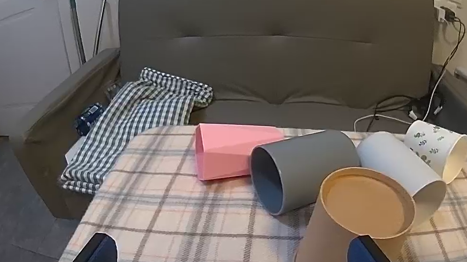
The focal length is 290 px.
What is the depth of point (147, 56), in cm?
97.9
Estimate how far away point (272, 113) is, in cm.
91.2
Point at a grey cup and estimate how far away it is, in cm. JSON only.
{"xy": [302, 170], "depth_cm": 26.3}
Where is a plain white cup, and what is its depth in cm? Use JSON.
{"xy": [404, 170], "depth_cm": 24.7}
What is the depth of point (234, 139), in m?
0.31
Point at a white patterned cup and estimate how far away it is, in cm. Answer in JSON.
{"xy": [440, 151], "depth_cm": 30.0}
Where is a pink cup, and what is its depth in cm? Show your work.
Position in the image: (230, 151)
Edge pixels: (237, 177), (239, 124)
Size in pixels = sqrt((239 - 237)**2 + (177 - 124)**2) = 53 px
Physical size ~ 5.8 cm
Distance = focal length * physical size / size in pixels = 290 * 5.8 / 53 = 31.7 cm
